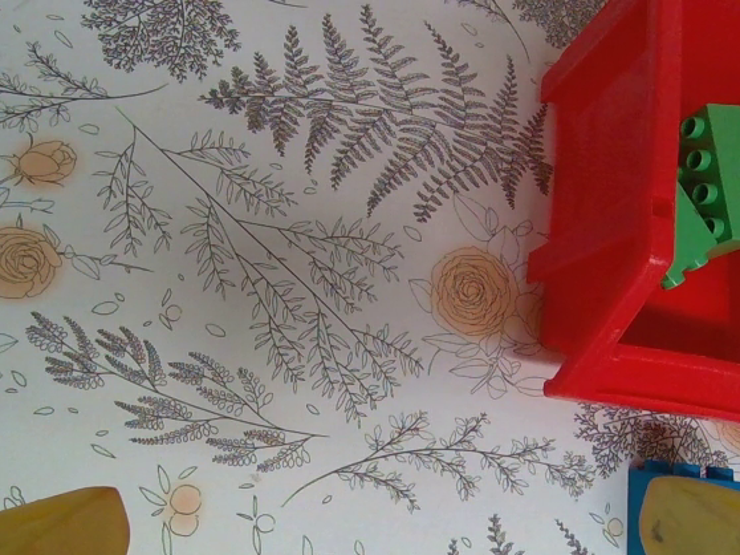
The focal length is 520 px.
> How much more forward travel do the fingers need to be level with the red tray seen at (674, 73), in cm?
approx. 11.4 centimeters
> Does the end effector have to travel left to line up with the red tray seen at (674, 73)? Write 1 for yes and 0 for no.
0
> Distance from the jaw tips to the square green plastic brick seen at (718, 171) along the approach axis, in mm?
approx. 160 millimeters
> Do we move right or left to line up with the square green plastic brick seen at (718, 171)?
right
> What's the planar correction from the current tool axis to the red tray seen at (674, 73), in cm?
9.5 centimeters right; 7.1 centimeters up
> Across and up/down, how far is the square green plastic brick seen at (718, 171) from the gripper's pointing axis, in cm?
14.8 centimeters right; 3.2 centimeters up
